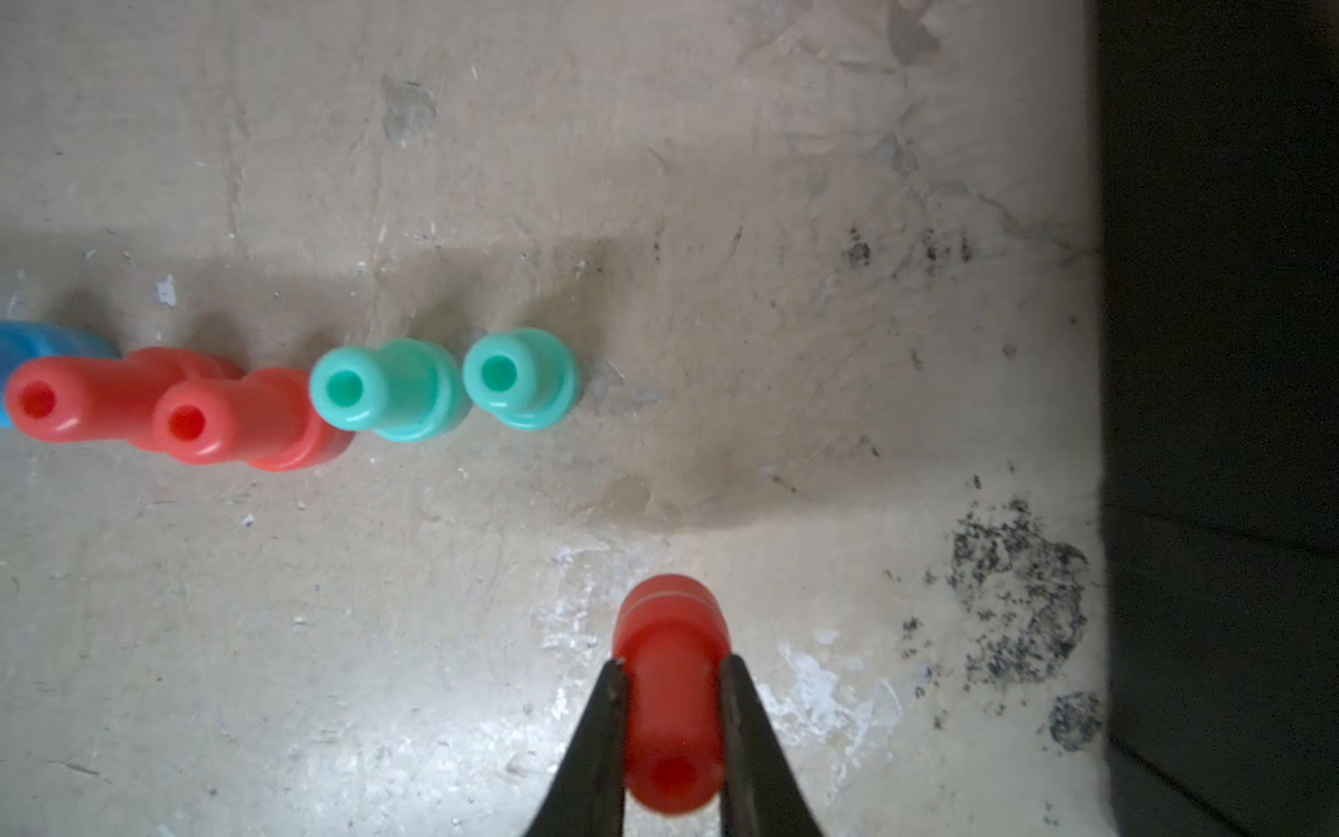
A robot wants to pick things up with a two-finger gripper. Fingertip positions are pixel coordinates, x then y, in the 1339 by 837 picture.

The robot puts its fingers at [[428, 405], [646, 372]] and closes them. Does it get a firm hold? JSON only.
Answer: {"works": false, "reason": "blocked"}

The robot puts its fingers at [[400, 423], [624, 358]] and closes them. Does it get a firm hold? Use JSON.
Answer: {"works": false, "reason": "blocked"}

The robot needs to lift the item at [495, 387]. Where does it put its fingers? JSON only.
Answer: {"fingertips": [[522, 468], [553, 296]]}

